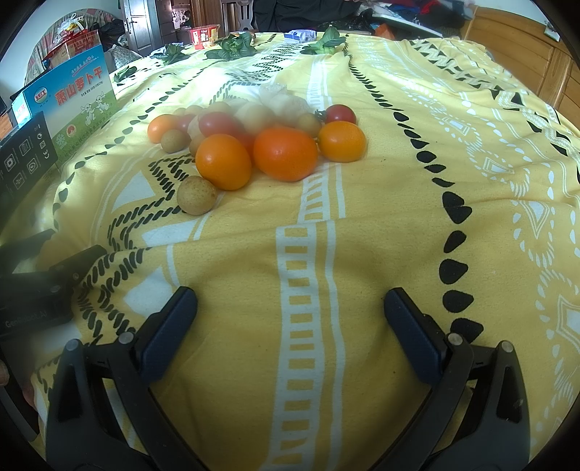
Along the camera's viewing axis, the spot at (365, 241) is 10.3cm out.
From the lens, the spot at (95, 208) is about 13.2cm away.
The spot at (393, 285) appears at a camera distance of 9.9cm.
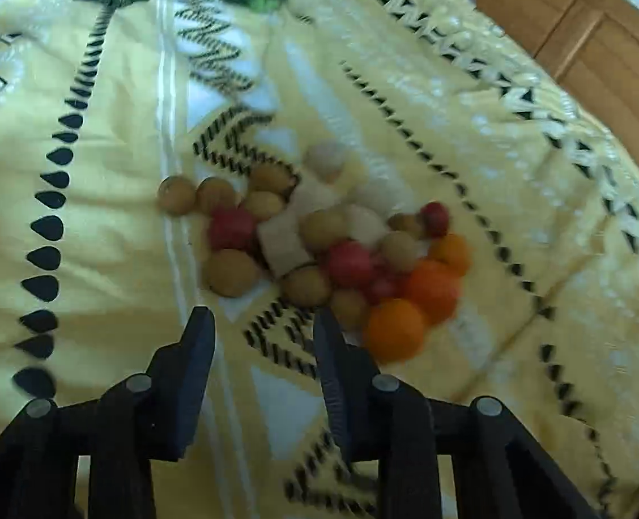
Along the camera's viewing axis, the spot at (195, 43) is 31.2cm out.
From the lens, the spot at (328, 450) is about 14.2cm away.
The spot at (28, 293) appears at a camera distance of 11.3cm.
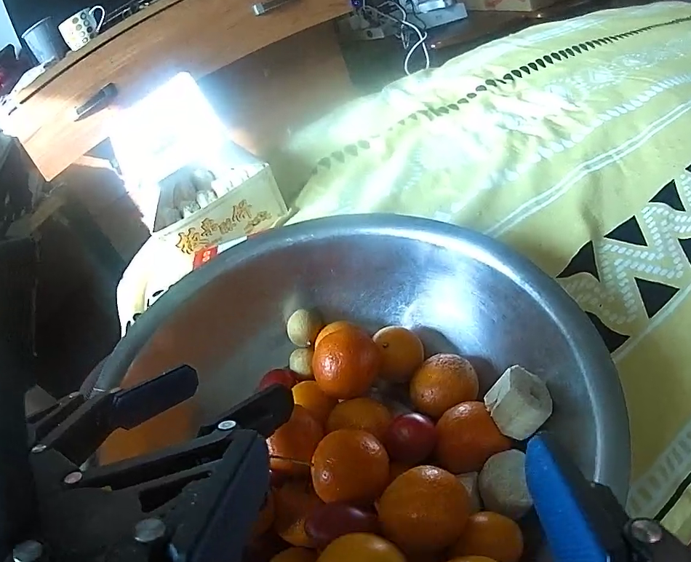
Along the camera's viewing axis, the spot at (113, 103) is 79.5cm out.
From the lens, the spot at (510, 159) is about 42.7cm away.
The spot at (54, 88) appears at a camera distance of 72.1cm.
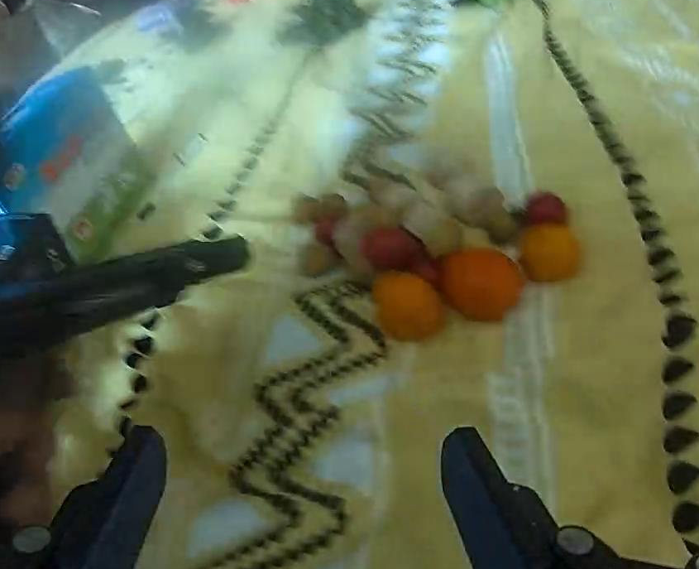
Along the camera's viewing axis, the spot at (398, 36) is 59.4cm out.
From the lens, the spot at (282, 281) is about 34.5cm away.
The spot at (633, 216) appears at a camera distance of 28.1cm.
